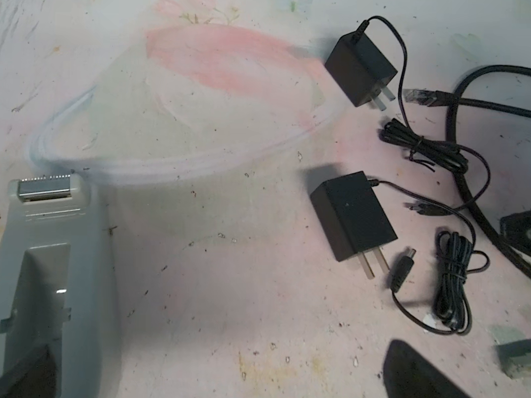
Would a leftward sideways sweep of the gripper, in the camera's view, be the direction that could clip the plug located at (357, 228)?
no
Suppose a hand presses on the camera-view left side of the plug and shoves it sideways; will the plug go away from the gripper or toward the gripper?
away from the gripper
